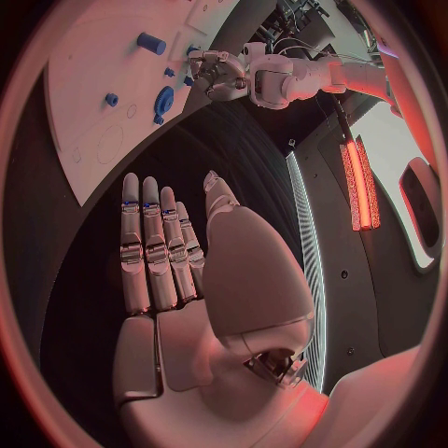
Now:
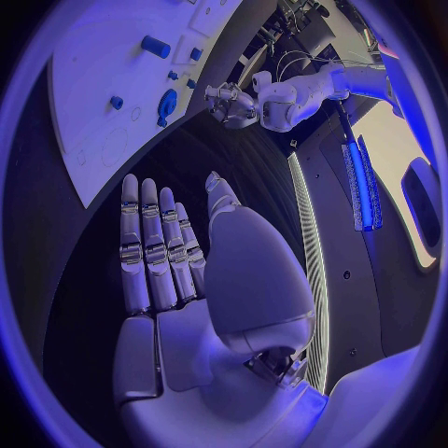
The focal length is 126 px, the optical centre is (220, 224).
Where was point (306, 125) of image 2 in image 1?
[304, 123]
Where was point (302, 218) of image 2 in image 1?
[300, 219]
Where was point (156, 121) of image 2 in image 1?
[152, 119]
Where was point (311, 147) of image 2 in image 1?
[309, 146]
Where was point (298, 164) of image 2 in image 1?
[296, 164]
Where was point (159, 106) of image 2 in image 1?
[155, 104]
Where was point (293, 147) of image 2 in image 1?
[291, 146]
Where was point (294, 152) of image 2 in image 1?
[292, 152]
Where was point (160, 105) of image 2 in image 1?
[156, 102]
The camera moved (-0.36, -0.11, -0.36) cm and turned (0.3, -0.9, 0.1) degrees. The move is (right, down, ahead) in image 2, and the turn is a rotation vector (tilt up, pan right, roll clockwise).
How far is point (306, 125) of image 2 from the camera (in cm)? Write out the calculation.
Same point in image 1: (304, 123)
Lens distortion: too large to triangulate
Depth ~ 209.4 cm
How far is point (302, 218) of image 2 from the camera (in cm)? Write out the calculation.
Same point in image 1: (300, 219)
Lens distortion: too large to triangulate
Depth ~ 151.1 cm
